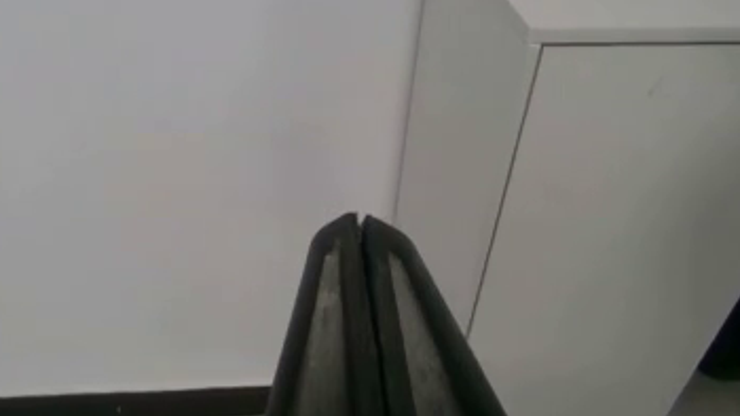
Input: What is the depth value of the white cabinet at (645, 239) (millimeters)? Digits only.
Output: 577
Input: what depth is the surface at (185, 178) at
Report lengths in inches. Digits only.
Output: 32.2
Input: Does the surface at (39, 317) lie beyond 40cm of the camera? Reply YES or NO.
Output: YES
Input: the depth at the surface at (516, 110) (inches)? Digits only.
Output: 19.4
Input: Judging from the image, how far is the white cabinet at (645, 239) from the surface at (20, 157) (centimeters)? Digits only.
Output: 65.6
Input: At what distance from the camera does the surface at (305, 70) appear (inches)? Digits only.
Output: 30.0
